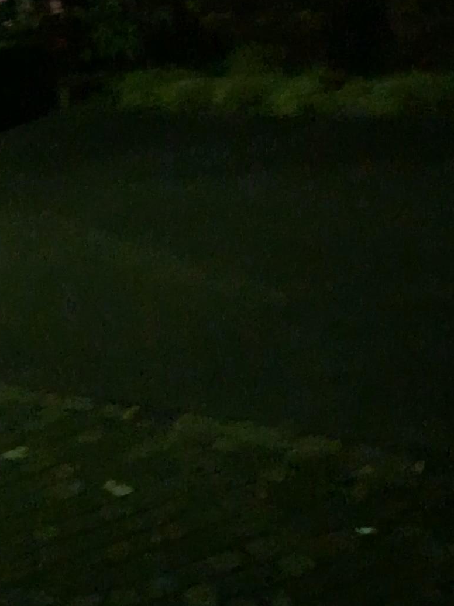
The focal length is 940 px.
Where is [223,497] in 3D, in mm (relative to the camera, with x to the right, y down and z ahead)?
(-12, 547, 2669)

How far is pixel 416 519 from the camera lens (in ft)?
8.36

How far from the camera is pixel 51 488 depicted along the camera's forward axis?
2.73 metres

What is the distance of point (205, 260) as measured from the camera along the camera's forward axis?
4.68 metres

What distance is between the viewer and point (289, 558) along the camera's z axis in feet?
7.86

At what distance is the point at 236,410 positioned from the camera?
125 inches

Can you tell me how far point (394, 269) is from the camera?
4.43 m

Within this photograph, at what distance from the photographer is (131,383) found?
3.38 m

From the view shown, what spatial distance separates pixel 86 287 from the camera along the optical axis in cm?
437

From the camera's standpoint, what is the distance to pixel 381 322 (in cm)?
384
